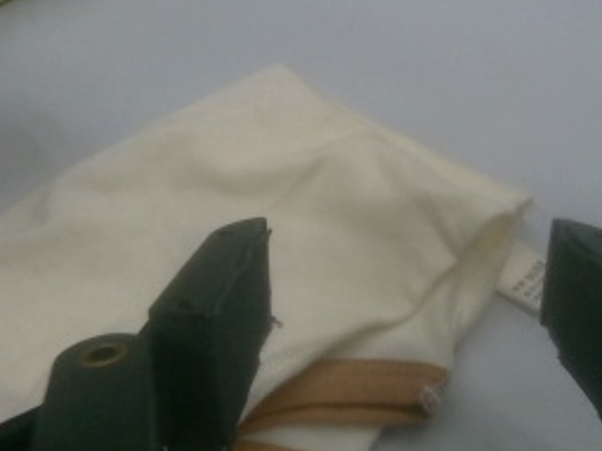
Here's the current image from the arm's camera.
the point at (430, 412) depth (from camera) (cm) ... 12.7
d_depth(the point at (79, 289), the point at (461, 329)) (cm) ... 2.7
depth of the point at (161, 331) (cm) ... 7.2
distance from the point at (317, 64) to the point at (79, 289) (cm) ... 14.4
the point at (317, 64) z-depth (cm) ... 24.5
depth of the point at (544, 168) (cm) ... 18.2
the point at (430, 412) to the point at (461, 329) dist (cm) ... 3.1
